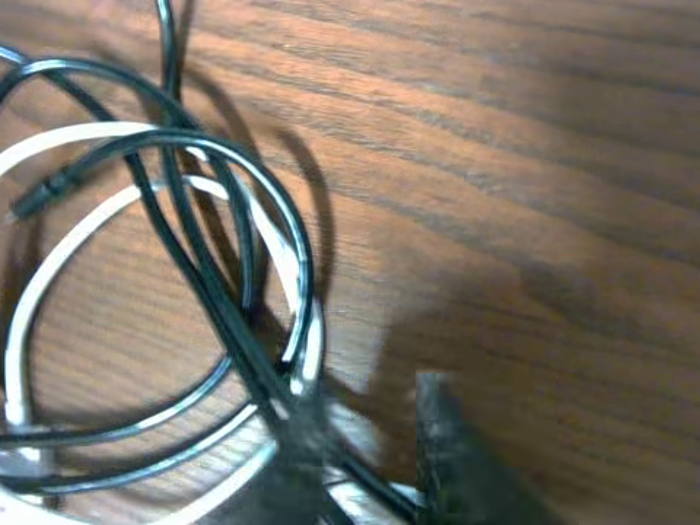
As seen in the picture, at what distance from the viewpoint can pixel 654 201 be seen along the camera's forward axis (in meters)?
0.109

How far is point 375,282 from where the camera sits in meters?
0.122

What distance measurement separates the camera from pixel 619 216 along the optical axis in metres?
0.110

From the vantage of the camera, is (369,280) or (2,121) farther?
(2,121)

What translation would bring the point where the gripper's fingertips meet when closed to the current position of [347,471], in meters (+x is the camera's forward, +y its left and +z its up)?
(0.018, 0.003, -0.015)

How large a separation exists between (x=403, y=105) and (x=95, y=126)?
9.3 cm

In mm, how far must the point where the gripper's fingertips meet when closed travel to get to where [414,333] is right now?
31

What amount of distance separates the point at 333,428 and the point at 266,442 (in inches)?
0.73

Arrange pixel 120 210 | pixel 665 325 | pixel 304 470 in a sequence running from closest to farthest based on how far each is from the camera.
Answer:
pixel 304 470, pixel 665 325, pixel 120 210

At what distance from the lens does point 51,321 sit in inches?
5.76

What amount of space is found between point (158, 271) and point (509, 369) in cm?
10.1

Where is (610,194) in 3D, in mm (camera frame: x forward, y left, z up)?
(111, -63, 16)

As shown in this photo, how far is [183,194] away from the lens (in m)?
0.137

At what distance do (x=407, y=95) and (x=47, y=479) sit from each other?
0.147 m

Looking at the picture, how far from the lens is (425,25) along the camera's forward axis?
131 mm

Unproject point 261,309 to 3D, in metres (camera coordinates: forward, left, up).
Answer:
(0.129, 0.024, -0.013)

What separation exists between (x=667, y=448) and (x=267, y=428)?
93 millimetres

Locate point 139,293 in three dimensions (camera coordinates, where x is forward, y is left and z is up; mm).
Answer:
(140, 61, -9)

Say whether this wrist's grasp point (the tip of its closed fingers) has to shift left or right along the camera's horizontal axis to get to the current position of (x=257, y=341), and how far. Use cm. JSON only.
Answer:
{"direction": "left", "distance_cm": 2.6}

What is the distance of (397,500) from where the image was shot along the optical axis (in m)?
0.110

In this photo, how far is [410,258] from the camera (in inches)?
4.77

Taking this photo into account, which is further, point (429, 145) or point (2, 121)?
point (2, 121)

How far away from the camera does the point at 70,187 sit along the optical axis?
15.0 centimetres

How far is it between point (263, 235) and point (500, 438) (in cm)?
7.9

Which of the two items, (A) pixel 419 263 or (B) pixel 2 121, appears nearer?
(A) pixel 419 263

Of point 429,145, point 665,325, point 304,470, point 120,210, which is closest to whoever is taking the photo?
point 304,470

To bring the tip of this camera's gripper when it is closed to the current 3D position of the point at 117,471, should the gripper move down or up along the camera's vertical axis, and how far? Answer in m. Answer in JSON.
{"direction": "down", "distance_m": 0.023}
